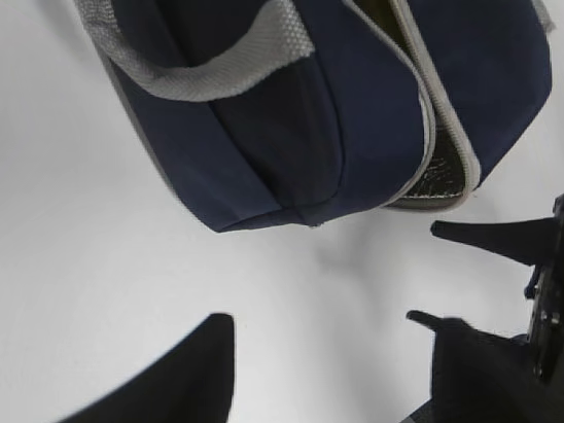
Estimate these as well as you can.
in the picture, is the bag near (307, 112) down or up relative to the grey strap near (275, 41)?
(A) down
(B) up

(A) down

Is the gripper to the right of the grey strap near (275, 41)?
(A) No
(B) Yes

(B) Yes

To line up with the bag near (307, 112), should the gripper head left or head right?
(A) left
(B) right

(A) left

